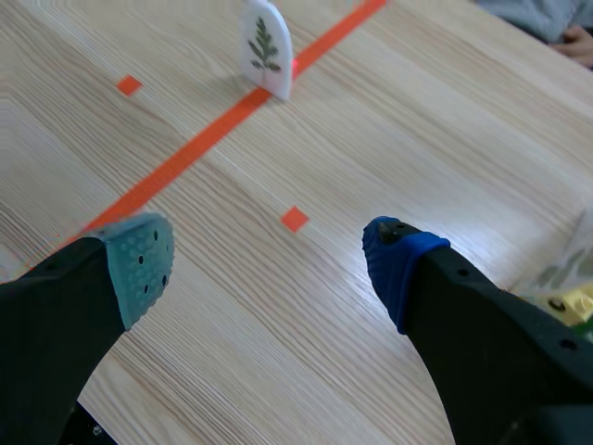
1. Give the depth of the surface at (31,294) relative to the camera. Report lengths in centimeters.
7.3 centimeters
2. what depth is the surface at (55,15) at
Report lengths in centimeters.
38.7 centimeters
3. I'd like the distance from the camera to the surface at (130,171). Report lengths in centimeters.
32.3 centimeters
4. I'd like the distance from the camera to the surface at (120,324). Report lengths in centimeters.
10.5 centimeters
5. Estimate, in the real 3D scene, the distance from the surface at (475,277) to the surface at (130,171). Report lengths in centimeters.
31.1 centimeters
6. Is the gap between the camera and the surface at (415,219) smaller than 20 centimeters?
No
